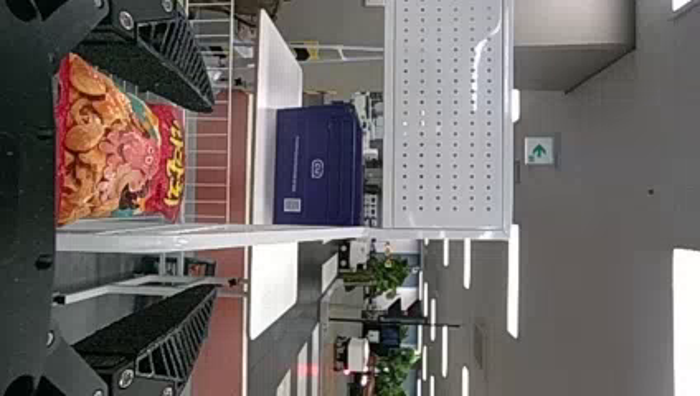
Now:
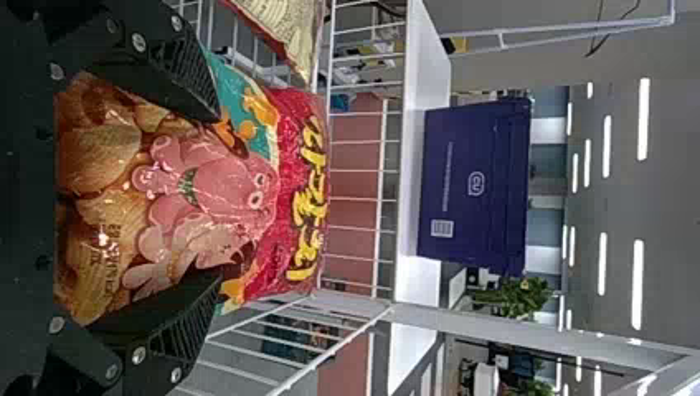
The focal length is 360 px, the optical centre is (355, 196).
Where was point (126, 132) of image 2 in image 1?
[98, 127]
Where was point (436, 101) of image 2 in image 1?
[288, 102]
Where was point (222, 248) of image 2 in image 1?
[137, 181]
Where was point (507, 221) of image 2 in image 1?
[340, 196]
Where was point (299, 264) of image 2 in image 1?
[170, 197]
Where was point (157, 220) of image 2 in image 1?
[110, 163]
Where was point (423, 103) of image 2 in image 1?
[275, 103]
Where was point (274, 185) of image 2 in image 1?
[158, 154]
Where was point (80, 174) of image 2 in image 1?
[80, 143]
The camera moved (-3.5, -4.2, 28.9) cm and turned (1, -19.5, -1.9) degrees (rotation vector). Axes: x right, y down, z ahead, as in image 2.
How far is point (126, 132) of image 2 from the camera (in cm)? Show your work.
In image 1: (98, 127)
Lens distortion: small
With the camera's turn undone = (98, 127) rotated by (-1, 19.5, 1.9) degrees = (254, 138)
Parallax in x = 254 - 126 = 128 px
Pixels from centre = 254 - 355 = -101 px
Depth = (focal length * move right - pixels from centre * move ahead) / parallax = (360 * (-3.5) - (-101) * 28.9) / 128 = (-1260 - (-2918.9)) / 128 = 1658.9 / 128 = 13.0 cm
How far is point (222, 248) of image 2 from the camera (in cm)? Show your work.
In image 1: (137, 181)
Lens distortion: small
With the camera's turn undone = (137, 181) rotated by (-1, 19.5, 1.9) degrees = (281, 184)
Parallax in y = 184 - 248 = -64 px
Pixels from centre = 184 - 196 = -12 px
Depth = (focal length * move down - pixels from centre * move ahead) / parallax = (360 * (-4.2) - (-12) * 28.9) / (-64) = (-1512 - (-346.8)) / (-64) = -1165.2 / (-64) = 18.2 cm
